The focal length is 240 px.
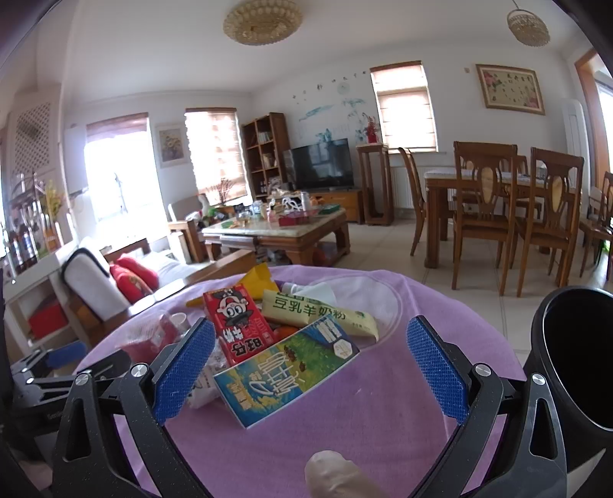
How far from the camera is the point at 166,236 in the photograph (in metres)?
3.081

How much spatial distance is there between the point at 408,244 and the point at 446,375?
8.075ft

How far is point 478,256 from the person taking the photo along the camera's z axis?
1.781 meters

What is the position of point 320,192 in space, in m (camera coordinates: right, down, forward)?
(0.185, -0.959, 3.496)

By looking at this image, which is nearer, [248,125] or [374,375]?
[374,375]

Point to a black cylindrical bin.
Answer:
(575, 367)

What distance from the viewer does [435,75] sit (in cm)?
219.3

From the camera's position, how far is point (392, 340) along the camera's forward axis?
226 millimetres

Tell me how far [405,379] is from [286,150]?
4102 mm

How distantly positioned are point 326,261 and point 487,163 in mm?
1472

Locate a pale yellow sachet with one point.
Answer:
(317, 313)

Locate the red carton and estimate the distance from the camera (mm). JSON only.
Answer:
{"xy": [240, 329], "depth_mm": 180}

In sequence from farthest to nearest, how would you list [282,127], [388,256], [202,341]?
[282,127], [388,256], [202,341]

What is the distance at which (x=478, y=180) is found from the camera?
1108 mm

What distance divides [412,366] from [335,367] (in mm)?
90

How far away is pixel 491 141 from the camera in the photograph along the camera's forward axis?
7.071 ft

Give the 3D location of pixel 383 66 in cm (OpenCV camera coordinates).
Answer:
(110.9, -279.1, 252.1)

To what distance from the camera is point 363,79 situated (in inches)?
109.97

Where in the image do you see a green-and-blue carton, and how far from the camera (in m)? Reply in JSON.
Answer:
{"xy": [287, 374], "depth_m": 0.142}

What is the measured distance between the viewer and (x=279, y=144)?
380.6 cm

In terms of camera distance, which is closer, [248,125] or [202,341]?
[202,341]
